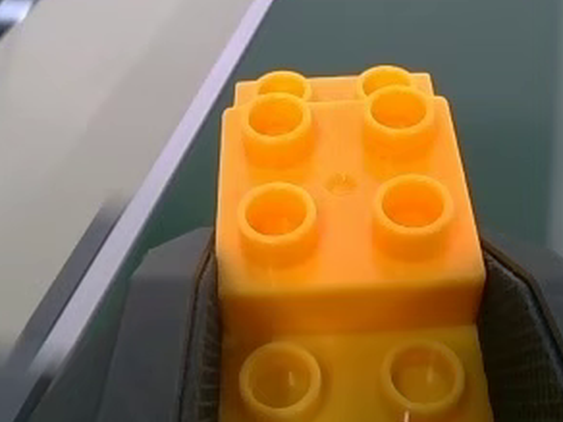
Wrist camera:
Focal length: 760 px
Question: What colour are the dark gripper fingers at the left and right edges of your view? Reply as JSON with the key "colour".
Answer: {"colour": "dark grey"}

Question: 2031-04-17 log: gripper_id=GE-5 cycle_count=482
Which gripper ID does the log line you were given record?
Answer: The log line records the gripper ID as GE-5.

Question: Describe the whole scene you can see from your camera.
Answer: Orange-yellow toy bricks with round hollow studs fill the middle of the view, with dark gripper fingers on either side. Behind them is a dark greenish-grey surface, with a pale strip running diagonally along its left side and a lighter, blurry area beyond it.

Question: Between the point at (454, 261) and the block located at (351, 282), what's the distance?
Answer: Approx. 0.5 in.

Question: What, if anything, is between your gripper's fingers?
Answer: There are studded toy building bricks between my gripper's dark fingers.

